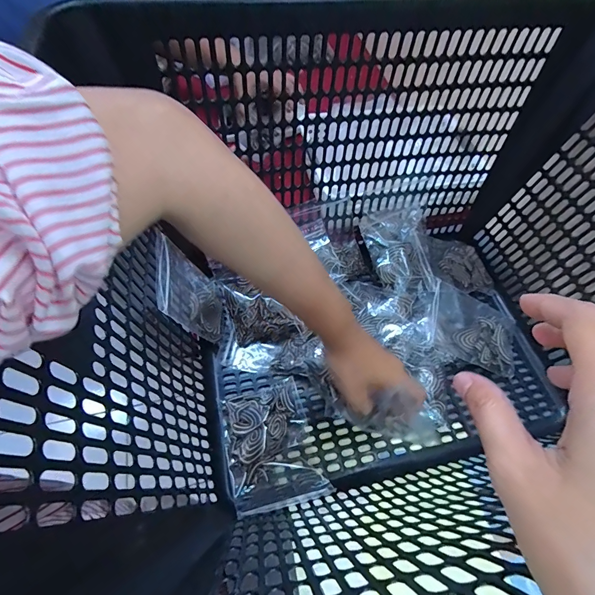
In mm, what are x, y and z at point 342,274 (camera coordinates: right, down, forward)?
(65, -33, 499)

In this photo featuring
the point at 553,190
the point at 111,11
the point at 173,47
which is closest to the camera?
the point at 111,11

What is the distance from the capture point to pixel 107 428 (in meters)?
0.20

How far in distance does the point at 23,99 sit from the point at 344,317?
221 millimetres

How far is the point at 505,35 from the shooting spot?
1.142ft

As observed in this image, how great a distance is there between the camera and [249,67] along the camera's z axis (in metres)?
0.32

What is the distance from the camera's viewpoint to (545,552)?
0.09 meters

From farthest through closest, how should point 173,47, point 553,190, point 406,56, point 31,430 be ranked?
point 553,190 → point 406,56 → point 173,47 → point 31,430

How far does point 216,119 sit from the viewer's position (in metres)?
0.35

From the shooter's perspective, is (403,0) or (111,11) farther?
(403,0)

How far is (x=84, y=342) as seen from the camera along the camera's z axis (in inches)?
7.88

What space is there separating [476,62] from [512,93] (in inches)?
2.81

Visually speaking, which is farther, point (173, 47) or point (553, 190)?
point (553, 190)

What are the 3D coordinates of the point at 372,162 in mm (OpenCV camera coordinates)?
(96, -174, 438)

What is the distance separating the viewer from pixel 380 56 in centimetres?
33.8

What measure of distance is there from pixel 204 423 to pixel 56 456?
23.3 cm

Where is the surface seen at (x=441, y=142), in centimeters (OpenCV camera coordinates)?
(18.4, -19.8, 43.7)

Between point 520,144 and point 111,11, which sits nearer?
point 111,11

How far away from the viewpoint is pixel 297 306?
0.25m

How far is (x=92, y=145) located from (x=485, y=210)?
54.5 centimetres

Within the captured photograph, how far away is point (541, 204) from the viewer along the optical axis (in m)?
0.45

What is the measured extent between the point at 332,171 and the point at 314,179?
2.4 centimetres

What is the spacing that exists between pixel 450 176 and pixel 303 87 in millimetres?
253
